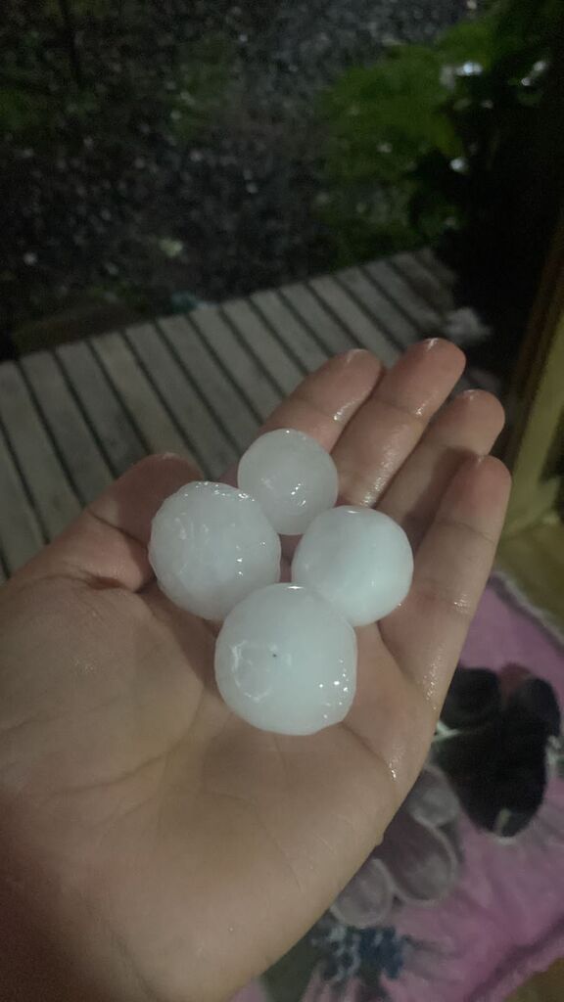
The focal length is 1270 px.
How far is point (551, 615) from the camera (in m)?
0.45
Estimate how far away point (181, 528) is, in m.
0.32
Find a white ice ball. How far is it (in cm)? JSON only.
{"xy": [286, 660], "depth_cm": 30.2}
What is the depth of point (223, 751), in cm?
30.8
